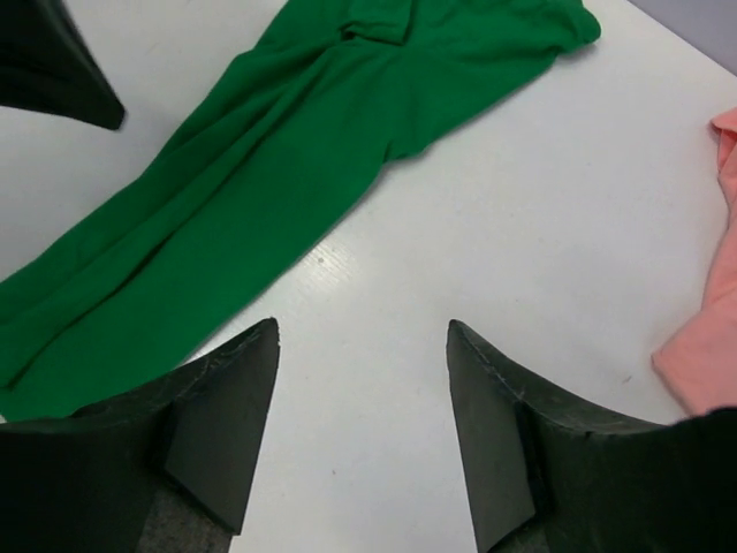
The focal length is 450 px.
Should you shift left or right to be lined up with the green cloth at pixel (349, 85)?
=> left
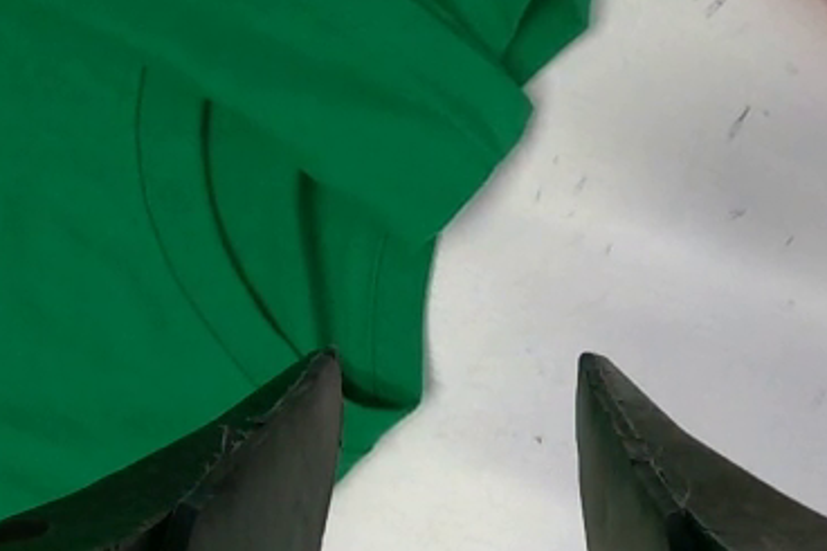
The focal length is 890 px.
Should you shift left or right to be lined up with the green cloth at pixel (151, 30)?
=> left
